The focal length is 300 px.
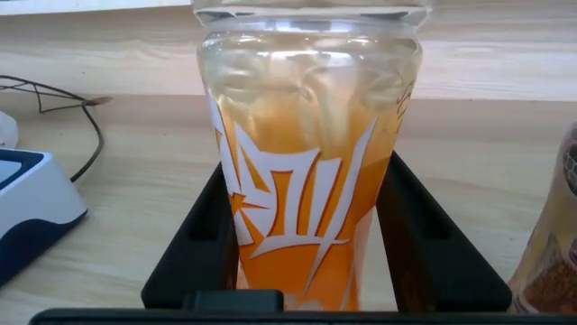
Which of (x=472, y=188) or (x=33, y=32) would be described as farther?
(x=33, y=32)

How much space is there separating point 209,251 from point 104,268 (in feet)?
0.66

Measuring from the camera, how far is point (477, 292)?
0.214 ft

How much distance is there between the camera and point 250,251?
3.62 inches

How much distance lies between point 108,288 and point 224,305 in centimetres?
19.9

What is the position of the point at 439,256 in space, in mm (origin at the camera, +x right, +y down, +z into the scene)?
(38, 24, 74)

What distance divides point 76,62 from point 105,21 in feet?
0.40

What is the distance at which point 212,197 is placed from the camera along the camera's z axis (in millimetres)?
96

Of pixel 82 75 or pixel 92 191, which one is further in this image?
pixel 82 75

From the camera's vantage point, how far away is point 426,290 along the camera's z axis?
0.07m

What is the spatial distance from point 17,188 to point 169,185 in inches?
4.85

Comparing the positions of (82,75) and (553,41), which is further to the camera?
(82,75)

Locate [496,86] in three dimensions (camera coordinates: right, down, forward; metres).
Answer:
(0.305, -0.114, 0.429)

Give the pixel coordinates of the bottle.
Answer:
(306, 135)

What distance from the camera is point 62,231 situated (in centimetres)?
25.0

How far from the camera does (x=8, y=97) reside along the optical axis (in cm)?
63.3

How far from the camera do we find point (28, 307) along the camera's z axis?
0.20 m

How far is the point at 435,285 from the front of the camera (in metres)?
0.07
